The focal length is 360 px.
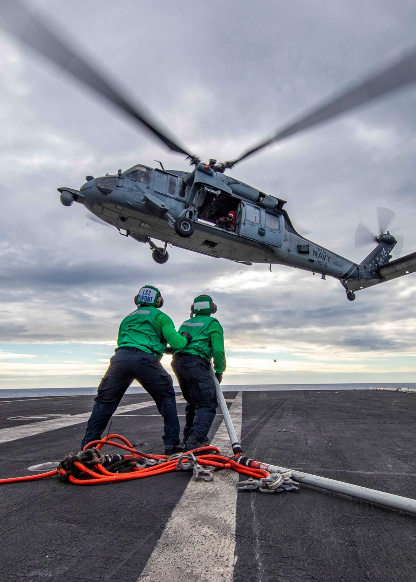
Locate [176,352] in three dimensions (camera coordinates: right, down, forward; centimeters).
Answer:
(-42, 80, 486)

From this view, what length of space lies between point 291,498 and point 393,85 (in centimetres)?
862

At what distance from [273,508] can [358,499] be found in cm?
69

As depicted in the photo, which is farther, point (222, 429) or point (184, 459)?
point (222, 429)

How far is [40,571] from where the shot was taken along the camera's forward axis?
175 centimetres

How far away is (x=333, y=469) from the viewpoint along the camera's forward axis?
3506 millimetres

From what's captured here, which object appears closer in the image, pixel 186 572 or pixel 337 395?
pixel 186 572

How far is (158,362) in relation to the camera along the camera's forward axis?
454cm

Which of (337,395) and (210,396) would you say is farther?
(337,395)

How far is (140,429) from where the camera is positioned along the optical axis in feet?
20.6

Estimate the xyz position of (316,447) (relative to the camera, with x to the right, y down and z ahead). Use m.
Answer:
(1.34, 1.92, 4.54)

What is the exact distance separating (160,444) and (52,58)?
26.9 feet

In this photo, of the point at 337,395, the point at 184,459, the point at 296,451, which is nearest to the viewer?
the point at 184,459

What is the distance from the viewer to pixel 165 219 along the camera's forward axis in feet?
40.3

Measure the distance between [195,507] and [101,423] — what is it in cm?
193

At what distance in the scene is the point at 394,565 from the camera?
5.86 feet

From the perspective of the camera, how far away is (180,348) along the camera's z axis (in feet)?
15.2

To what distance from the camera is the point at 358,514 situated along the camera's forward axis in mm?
2435

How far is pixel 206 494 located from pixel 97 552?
3.53 feet

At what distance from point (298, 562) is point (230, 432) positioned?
84.5 inches

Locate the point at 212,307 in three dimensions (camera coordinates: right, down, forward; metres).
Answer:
(0.06, 0.22, 5.07)

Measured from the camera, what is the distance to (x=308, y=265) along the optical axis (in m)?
15.9

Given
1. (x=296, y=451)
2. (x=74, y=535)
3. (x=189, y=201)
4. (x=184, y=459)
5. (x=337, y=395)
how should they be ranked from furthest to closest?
(x=337, y=395) > (x=189, y=201) > (x=296, y=451) > (x=184, y=459) > (x=74, y=535)
